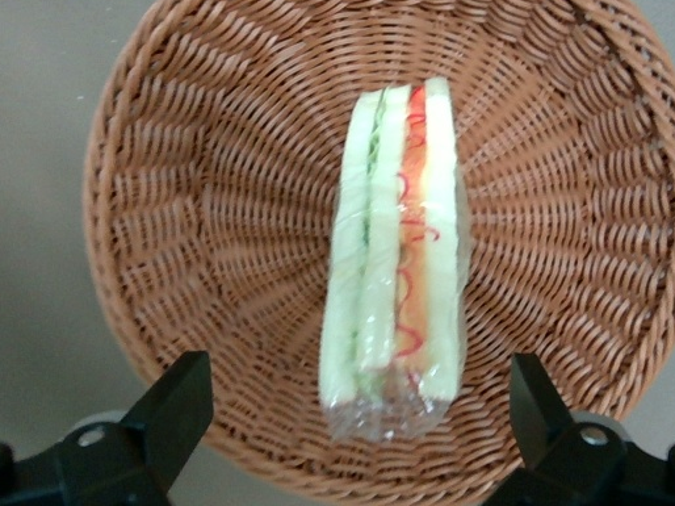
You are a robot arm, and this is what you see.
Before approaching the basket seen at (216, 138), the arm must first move 4 inches left and 3 inches up.
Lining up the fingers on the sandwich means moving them 0 inches right and 1 inch up.
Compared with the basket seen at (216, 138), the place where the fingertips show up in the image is lower.
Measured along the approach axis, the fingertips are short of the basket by 5 inches.
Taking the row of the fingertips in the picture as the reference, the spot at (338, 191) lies above it.
